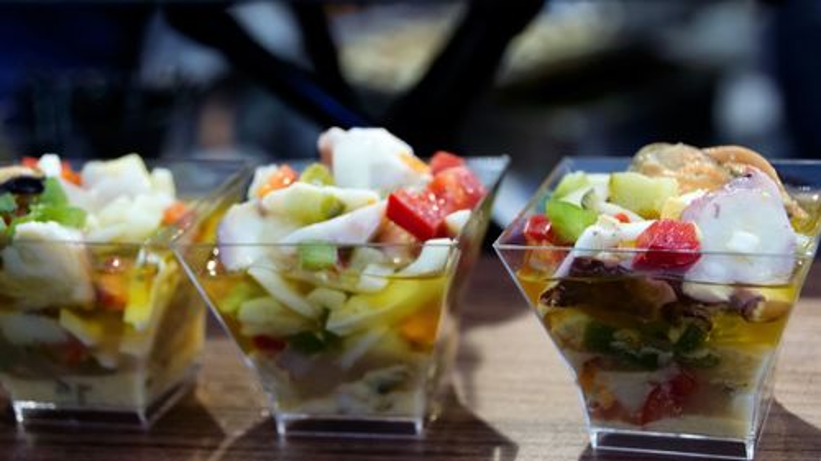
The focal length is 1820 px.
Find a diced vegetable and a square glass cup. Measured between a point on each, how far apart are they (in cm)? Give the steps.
Diced vegetable: pixel (385, 305), depth ~ 36.5 cm
Square glass cup: pixel (347, 322), depth ~ 36.7 cm
Gap in the image plane ~ 0.8 cm
Depth gap = 36.7 - 36.5 = 0.2 cm
Distance = sqrt(gap in the image plane**2 + depth gap**2) = sqrt(0.8**2 + 0.2**2) = 0.8 cm
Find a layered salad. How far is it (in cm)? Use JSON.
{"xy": [343, 273], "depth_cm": 36.2}
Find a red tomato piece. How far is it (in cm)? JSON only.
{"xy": [667, 245], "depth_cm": 34.0}
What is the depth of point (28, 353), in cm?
39.4
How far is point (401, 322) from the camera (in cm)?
37.0
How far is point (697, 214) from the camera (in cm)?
34.6
